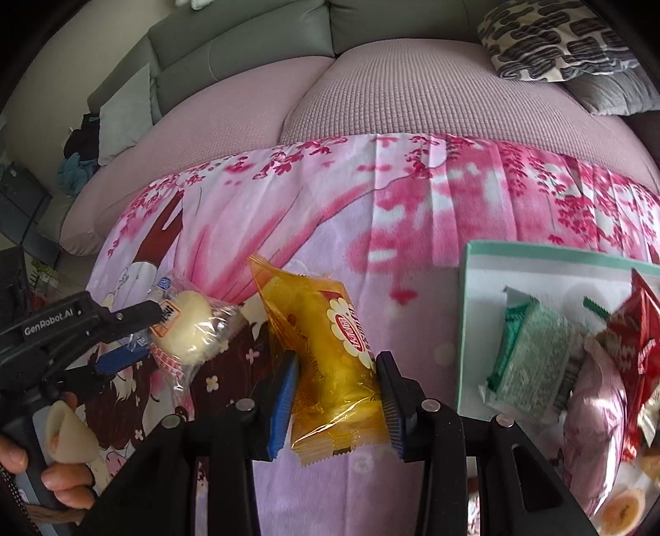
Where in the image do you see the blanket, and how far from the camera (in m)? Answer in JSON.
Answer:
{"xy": [371, 215], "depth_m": 0.186}

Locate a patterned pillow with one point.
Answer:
(548, 37)

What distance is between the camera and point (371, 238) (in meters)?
0.179

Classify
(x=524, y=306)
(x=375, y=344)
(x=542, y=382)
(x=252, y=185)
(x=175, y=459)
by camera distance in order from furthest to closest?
(x=252, y=185), (x=375, y=344), (x=524, y=306), (x=542, y=382), (x=175, y=459)

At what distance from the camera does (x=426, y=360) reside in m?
0.137

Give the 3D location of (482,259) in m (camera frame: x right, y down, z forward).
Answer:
(0.091, -0.019, 0.137)

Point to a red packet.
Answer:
(635, 342)

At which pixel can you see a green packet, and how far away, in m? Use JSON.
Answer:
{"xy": [532, 363], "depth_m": 0.096}

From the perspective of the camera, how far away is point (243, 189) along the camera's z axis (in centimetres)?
23.9

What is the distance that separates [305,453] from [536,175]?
28.1cm

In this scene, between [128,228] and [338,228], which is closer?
[338,228]

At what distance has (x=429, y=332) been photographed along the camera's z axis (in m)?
0.143

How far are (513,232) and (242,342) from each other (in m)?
0.216

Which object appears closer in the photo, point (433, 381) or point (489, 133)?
point (433, 381)

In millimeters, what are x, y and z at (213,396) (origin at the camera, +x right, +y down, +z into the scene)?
(-90, 78, 162)

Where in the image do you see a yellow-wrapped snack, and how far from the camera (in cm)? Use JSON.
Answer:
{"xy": [330, 354], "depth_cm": 10.0}

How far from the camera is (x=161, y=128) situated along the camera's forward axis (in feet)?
1.680

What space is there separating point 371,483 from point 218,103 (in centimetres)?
70.4

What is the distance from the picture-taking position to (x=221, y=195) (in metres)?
0.244

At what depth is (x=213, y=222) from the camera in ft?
0.747

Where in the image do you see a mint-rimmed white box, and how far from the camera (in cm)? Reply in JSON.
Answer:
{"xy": [482, 309], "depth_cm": 13.7}

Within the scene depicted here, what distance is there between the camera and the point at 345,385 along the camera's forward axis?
9.6 centimetres

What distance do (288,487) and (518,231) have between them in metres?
0.240
